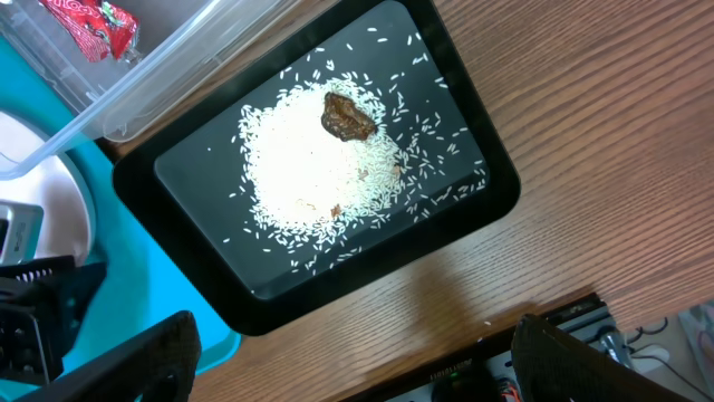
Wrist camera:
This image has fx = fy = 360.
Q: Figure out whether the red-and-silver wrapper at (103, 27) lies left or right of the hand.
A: left
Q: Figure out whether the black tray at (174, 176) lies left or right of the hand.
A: left
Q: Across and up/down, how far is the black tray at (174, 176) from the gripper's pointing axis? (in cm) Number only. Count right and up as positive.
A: [-16, -4]
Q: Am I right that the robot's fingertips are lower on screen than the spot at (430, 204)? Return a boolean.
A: True
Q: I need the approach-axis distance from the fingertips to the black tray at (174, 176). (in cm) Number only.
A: 22
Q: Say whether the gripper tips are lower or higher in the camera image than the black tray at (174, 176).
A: Lower
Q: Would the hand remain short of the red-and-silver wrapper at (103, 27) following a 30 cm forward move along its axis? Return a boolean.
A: False
